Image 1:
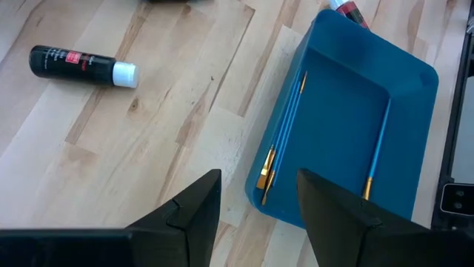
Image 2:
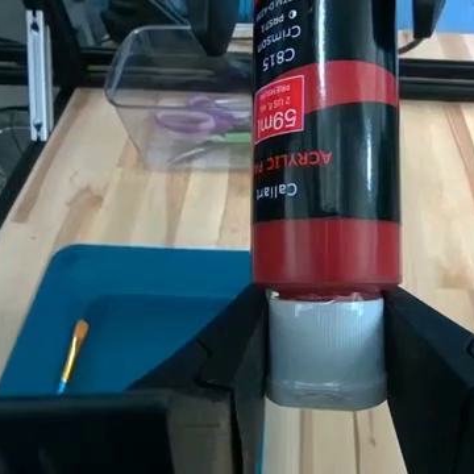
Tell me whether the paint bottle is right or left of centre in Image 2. Right
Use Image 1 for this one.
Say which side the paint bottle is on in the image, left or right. Left
